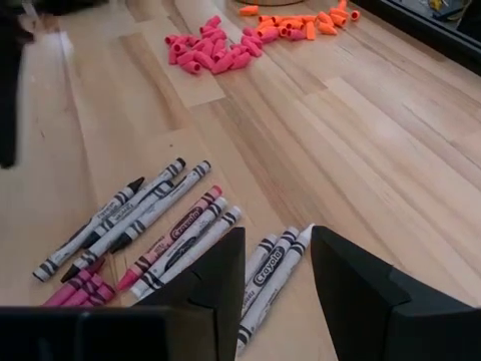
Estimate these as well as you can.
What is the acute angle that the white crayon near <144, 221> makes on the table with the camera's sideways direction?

57 deg

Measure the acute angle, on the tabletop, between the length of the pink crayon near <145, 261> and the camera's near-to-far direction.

37 deg

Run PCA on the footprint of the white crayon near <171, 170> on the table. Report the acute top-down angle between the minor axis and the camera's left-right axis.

37 deg

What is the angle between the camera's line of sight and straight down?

41 deg

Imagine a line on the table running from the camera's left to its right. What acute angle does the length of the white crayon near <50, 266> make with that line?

61 deg

